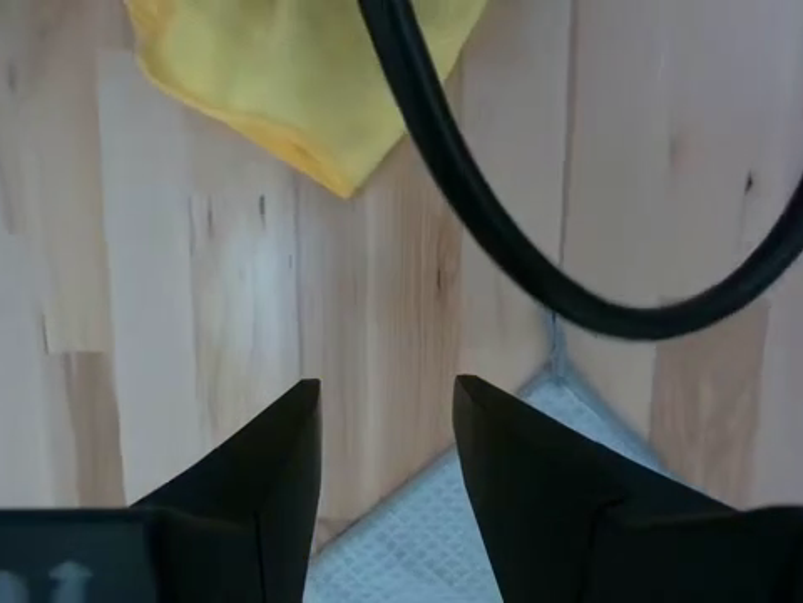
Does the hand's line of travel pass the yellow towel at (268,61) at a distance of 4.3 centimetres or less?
No
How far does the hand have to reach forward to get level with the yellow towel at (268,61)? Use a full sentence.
The approach-axis offset between the TCP and the yellow towel at (268,61) is 16.0 centimetres.
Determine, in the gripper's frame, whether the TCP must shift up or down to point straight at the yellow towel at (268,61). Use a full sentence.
In the gripper's own frame, the vertical direction toward the yellow towel at (268,61) is up.
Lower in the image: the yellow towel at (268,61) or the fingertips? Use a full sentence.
The fingertips are lower in the image.
